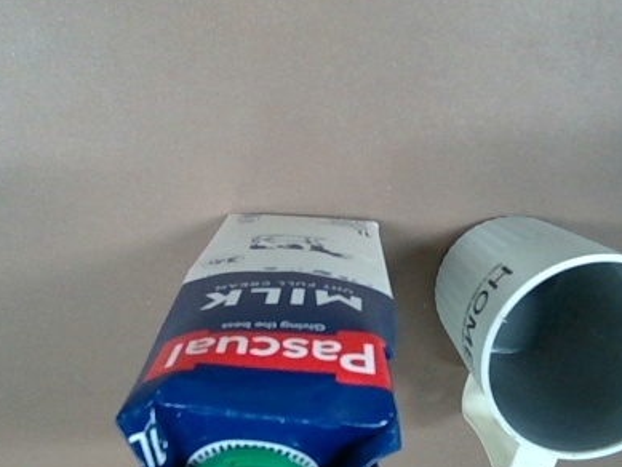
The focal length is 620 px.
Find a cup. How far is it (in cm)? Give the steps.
Position in the image: (574, 331)
Edges: (519, 216), (616, 451)
Apparent size = sqrt((616 - 519)^2 + (451 - 216)^2) = 254 px
Actual size: about 11.3 cm
Depth = focal length * actual size / apparent size = 620 * 11.3 / 254 = 27.6 cm
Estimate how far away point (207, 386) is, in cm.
13.7
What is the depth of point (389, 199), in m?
0.309
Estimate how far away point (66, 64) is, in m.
0.292
